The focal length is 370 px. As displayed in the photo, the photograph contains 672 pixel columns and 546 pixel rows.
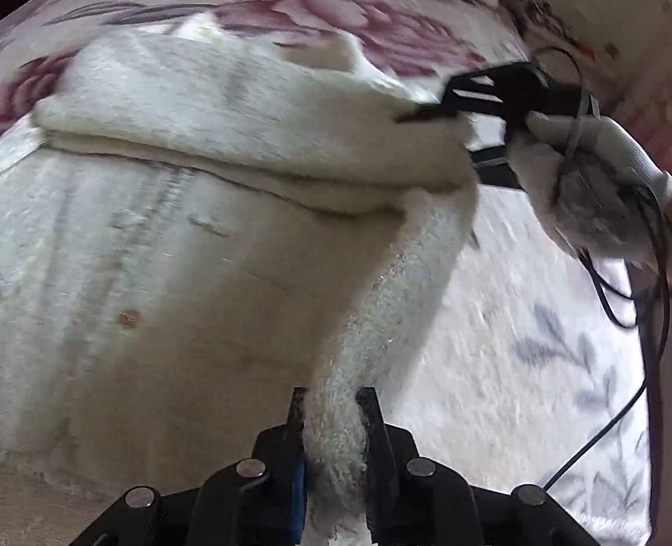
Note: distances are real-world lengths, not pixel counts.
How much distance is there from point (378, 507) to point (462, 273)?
0.256m

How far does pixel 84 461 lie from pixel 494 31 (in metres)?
1.044

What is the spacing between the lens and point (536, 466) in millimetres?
227

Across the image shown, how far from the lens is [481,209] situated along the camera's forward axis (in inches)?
13.37

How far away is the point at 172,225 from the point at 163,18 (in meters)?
0.469

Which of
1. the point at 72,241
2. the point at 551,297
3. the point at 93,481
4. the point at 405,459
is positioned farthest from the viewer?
the point at 551,297

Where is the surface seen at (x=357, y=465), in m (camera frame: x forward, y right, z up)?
(0.085, 0.006, -0.051)

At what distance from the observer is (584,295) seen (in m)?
0.322

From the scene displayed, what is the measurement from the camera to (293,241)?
0.248 m

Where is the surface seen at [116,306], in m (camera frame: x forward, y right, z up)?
(0.200, -0.141, -0.019)

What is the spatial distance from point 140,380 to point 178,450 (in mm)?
48

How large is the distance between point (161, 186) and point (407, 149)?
179mm

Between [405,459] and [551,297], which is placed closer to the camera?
[405,459]

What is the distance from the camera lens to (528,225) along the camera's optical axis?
0.348m

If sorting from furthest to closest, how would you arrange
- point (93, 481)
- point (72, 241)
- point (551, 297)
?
1. point (551, 297)
2. point (72, 241)
3. point (93, 481)

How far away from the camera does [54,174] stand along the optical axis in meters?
0.222

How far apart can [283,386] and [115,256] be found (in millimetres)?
145

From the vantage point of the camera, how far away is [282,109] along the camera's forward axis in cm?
24.1

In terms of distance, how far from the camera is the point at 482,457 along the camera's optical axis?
0.221 meters

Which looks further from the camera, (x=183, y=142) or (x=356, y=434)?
(x=183, y=142)

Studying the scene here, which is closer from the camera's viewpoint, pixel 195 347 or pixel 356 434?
pixel 356 434

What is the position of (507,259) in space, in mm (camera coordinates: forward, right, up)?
(315, 163, 15)

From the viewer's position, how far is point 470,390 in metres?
0.242
